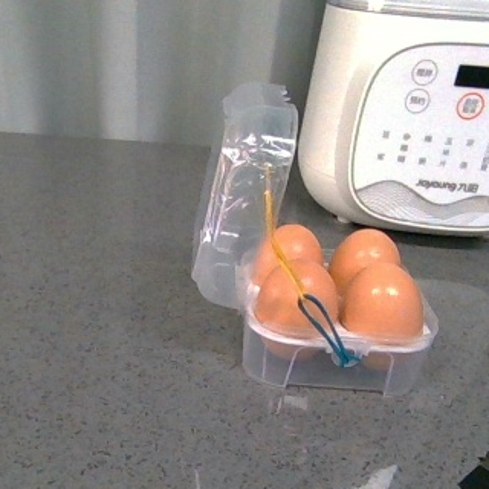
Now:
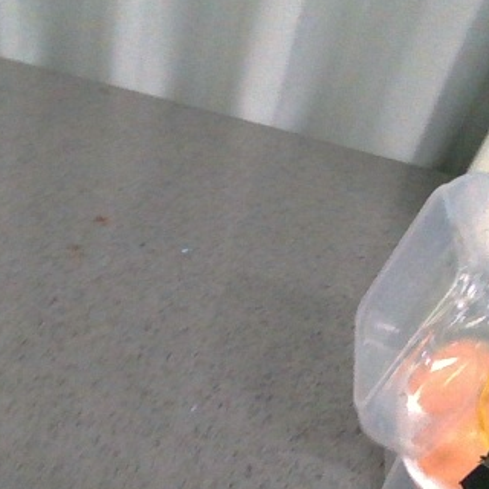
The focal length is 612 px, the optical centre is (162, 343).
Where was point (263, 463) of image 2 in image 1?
[140, 359]
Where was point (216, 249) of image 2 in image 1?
[91, 229]
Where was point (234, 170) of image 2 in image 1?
[105, 174]
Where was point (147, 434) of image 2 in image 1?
[37, 355]
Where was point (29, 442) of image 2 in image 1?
out of view
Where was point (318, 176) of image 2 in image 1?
[182, 169]
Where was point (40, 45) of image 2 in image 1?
out of view
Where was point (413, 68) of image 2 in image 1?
[242, 66]
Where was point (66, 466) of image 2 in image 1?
out of view
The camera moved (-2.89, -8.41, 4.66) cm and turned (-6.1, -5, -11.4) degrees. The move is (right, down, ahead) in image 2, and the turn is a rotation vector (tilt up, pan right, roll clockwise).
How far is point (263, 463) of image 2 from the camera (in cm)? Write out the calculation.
Match in image 1: (140, 359)
Lens distortion: small
Corrected for the turn = (140, 359) rotated by (6.1, 5, 11.4) degrees = (197, 295)
Parallax in y = 295 - 463 = -168 px
Pixels from centre = 295 - 343 = -48 px
Depth = (focal length × move down - pixels from centre × move ahead) / parallax = (612 × (-8.41) - (-48) × 4.66) / (-168) = (-5146.92 - (-223.68)) / (-168) = -4923.24 / (-168) = 29.3 cm
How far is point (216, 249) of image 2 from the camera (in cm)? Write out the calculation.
Match in image 1: (91, 229)
Lens distortion: small
Corrected for the turn = (91, 229) rotated by (6.1, 5, 11.4) degrees = (174, 154)
Parallax in y = 154 - 249 = -95 px
Pixels from centre = 154 - 343 = -189 px
Depth = (focal length × move down - pixels from centre × move ahead) / parallax = (612 × (-8.41) - (-189) × 4.66) / (-95) = (-5146.92 - (-880.74)) / (-95) = -4266.18 / (-95) = 44.9 cm
